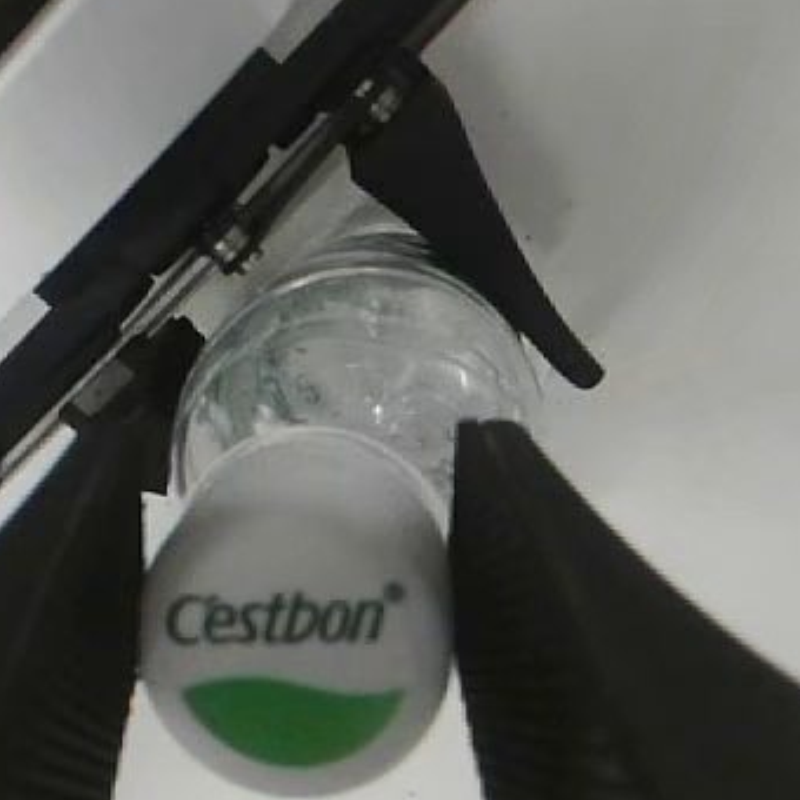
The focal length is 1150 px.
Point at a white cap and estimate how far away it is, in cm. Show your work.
Location: (295, 605)
Opposite edges: (296, 429), (296, 794)
Size in the image = 794 - 429 = 365 px
Physical size: about 3.6 cm
Depth = focal length * physical size / size in the image = 1150 * 3.6 / 365 = 11.3 cm
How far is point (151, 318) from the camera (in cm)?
26.1
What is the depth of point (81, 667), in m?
0.090
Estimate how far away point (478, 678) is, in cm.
10.8
